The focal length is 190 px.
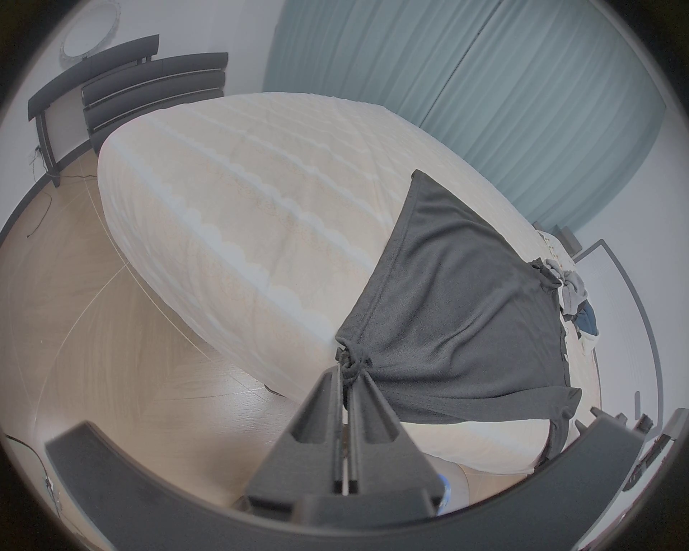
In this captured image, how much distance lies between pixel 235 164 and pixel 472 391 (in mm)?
346

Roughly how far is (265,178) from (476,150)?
1657 mm

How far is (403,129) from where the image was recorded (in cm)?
64.3

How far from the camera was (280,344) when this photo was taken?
0.13 metres

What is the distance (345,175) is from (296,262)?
16.7 cm

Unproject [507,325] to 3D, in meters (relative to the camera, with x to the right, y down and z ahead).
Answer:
(0.218, 0.065, 0.193)

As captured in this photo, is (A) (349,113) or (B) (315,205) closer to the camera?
(B) (315,205)

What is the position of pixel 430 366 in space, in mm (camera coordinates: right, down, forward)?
(69, 72, 131)

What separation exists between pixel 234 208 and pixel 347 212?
11.7cm

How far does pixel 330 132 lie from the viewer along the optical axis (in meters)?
0.32

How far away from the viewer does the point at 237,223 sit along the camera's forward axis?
0.474ft

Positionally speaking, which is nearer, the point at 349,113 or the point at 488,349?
the point at 488,349

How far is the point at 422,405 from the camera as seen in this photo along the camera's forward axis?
4.85 inches

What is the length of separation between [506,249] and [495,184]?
141.6 centimetres

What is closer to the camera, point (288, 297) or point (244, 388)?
point (288, 297)

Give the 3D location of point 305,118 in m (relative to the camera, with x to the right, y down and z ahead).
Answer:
(-0.082, -0.353, 0.335)

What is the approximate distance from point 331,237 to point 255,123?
0.28 m

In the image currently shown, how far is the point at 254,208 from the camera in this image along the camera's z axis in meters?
0.16

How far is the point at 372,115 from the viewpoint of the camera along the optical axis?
1.986 feet

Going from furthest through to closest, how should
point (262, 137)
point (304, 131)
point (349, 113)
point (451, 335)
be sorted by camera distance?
point (349, 113) → point (304, 131) → point (262, 137) → point (451, 335)

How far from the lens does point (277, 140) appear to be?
0.782 feet

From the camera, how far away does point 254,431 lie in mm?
365

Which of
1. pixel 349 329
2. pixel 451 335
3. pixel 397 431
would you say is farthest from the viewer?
pixel 451 335
